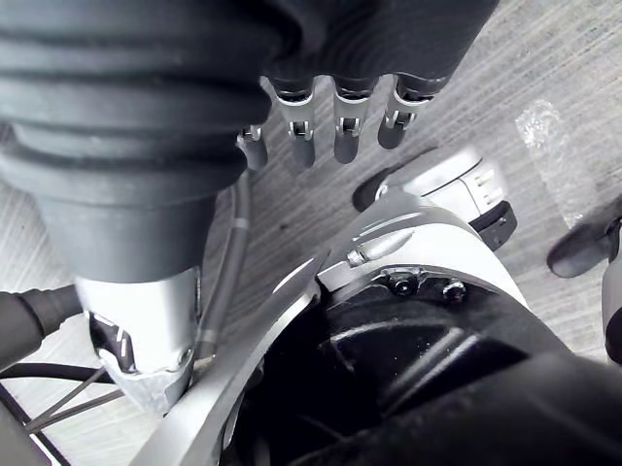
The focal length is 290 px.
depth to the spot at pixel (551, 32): 446mm.
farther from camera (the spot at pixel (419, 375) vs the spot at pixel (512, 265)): The spot at pixel (512, 265).
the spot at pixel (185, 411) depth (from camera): 93mm.
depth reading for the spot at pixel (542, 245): 542mm.
